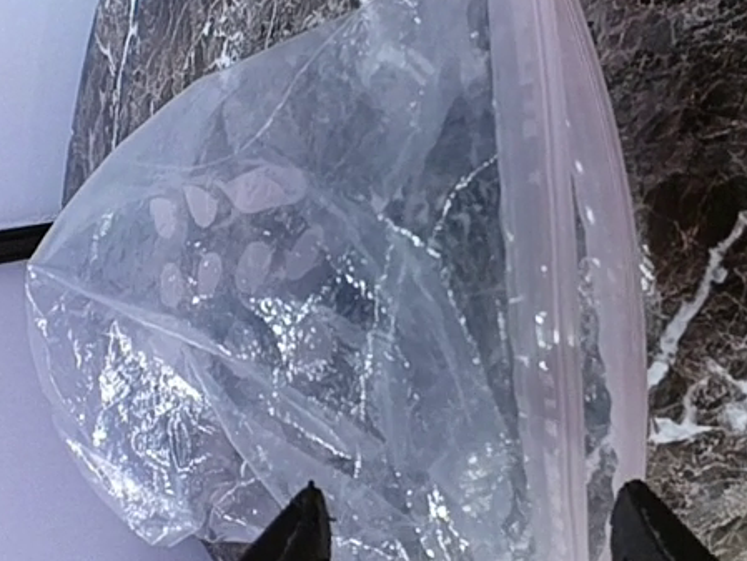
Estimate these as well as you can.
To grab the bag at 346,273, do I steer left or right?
I'd say left.
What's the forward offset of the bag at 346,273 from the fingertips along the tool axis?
Roughly 0.118 m ahead of the tips.
